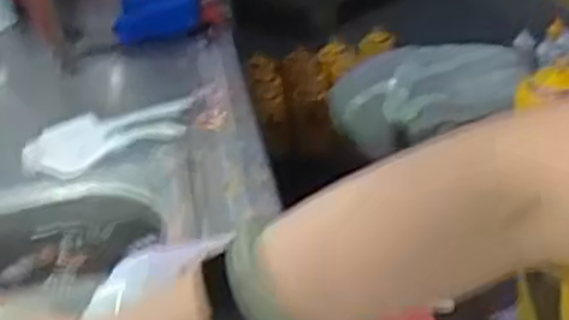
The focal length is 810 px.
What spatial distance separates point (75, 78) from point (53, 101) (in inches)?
3.84

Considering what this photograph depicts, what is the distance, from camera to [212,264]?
42.3 centimetres

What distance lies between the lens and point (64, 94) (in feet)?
4.241

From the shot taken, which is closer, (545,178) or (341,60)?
(545,178)

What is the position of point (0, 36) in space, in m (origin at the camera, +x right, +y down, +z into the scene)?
(-0.457, -0.199, 1.292)

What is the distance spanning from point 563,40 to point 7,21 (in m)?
1.615

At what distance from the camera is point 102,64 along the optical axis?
1.224m

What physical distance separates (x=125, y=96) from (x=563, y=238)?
1.010 metres

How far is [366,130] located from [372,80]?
134 millimetres

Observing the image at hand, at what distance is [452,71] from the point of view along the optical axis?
158.8 cm

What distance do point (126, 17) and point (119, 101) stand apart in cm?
19.3

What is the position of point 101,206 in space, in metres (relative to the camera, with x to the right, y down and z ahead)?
(-0.181, 0.046, 0.794)

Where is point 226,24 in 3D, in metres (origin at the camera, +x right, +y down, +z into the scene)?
(-0.082, -0.192, 1.157)

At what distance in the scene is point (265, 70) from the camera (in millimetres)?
2224

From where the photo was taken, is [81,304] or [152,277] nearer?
[152,277]

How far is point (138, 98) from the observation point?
1.272 meters

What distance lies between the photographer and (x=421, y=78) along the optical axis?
5.328 ft

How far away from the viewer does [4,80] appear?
4.283ft

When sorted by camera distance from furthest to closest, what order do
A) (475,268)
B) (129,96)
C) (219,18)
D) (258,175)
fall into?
(129,96), (219,18), (258,175), (475,268)

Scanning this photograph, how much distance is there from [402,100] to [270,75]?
882 mm

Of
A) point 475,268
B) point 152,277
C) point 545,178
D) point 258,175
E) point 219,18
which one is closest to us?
point 545,178

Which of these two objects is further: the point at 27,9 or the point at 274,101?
the point at 274,101

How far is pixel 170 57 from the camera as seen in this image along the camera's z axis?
119.2 centimetres
